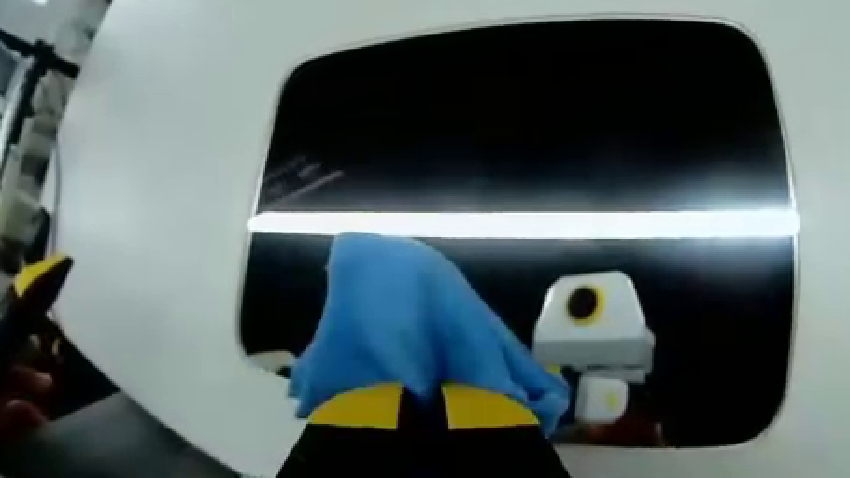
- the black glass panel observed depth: 12.7cm
